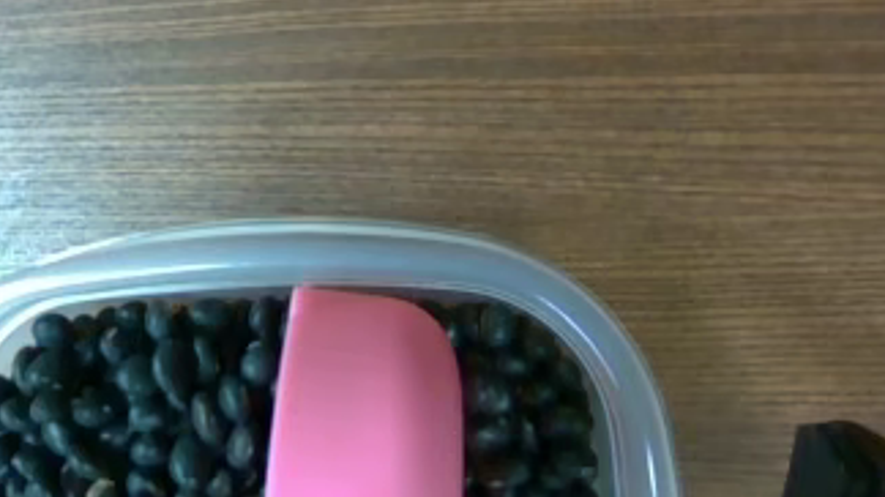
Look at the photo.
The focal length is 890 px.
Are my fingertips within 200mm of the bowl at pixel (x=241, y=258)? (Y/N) Y.
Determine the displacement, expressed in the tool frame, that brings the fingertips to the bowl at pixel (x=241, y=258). 29mm to the left, then 26mm down, then 82mm forward.
